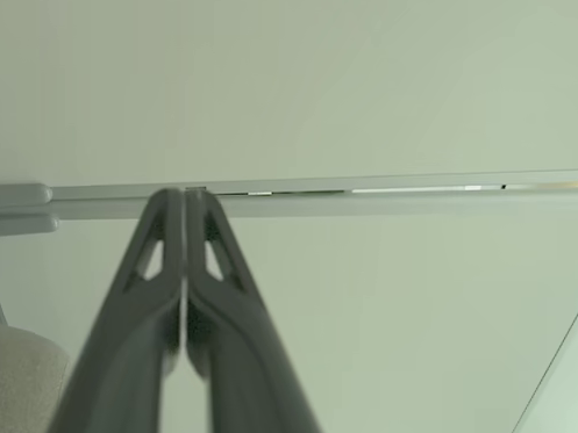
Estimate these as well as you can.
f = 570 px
<question>For my depth test, please say which of the spot at pixel column 169, row 13 and the spot at pixel column 502, row 349 is the farther object. Reply in plain English.</question>
<answer>The spot at pixel column 502, row 349 is deeper.</answer>
<question>Looking at this photo, what's the depth of the spot at pixel column 384, row 361? In cm, please. No need to be exact. Reply in plain English.</question>
<answer>Somewhere near 128 centimetres.</answer>
<question>depth check: the spot at pixel column 85, row 160 vs the spot at pixel column 13, row 382, which is farther
Reply in plain English.</question>
<answer>The farther one is the spot at pixel column 85, row 160.</answer>
<question>How do the spot at pixel column 16, row 253 and the spot at pixel column 423, row 330 compare, which is closer to the camera? Reply in plain English.</question>
<answer>The closer one is the spot at pixel column 16, row 253.</answer>
<question>How long would a straight line from the spot at pixel column 384, row 361 to the spot at pixel column 502, row 349 be? In cm, please. No need to be exact. Reply in plain English.</question>
<answer>Best guess: 24 centimetres.</answer>
<question>Could you work out the distance between the spot at pixel column 169, row 13 and the spot at pixel column 16, row 253? In cm, please. No need to be exact. Reply in plain English.</question>
<answer>Around 53 centimetres.</answer>
